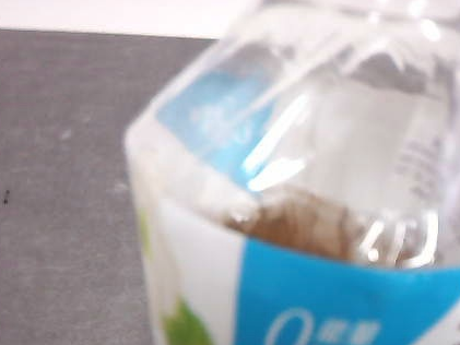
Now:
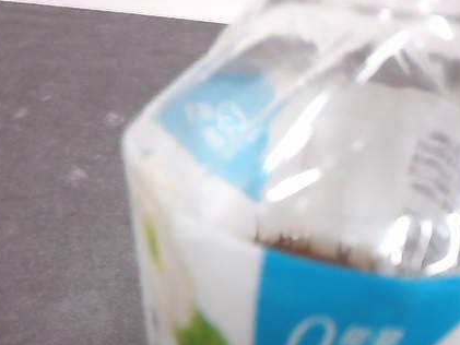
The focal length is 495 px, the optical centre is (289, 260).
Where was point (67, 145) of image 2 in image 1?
[109, 162]
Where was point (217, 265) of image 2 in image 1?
moved
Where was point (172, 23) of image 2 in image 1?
[189, 43]
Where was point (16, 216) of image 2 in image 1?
[74, 225]
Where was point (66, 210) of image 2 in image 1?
[114, 218]
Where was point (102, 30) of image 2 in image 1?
[127, 53]
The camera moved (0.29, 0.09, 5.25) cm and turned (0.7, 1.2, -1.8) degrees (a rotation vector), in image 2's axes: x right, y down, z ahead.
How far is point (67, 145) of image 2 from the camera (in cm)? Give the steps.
Match in image 1: (109, 162)
Lens distortion: small
Without the rotation = (109, 162) rotated by (-0.7, -1.2, 1.8) degrees = (101, 162)
Parallax in x = 101 - 67 = 34 px
Pixels from centre = 101 - 289 = -188 px
Depth = (focal length * move right - pixels from centre * move ahead) / parallax = (495 * 0.29 - (-188) * 5.25) / 34 = (143.55 - (-987)) / 34 = 1130.55 / 34 = 33.3 cm
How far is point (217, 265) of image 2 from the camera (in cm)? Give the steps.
Match in image 1: it moved, so can't triangulate
Estimated depth ~ 6.7 cm
